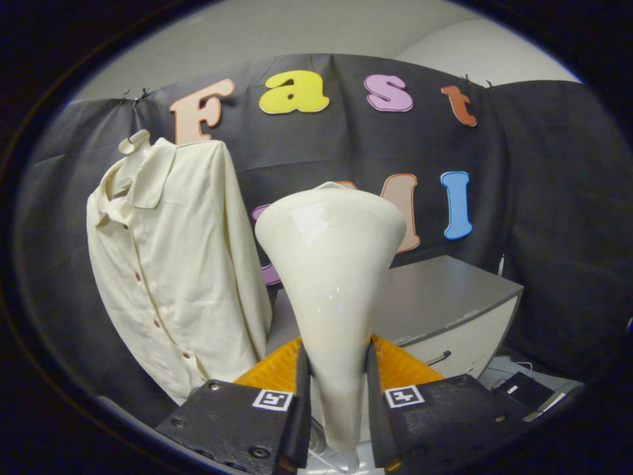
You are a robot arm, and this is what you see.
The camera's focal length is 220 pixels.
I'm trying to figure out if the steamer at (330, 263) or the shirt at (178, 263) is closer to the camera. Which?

the steamer

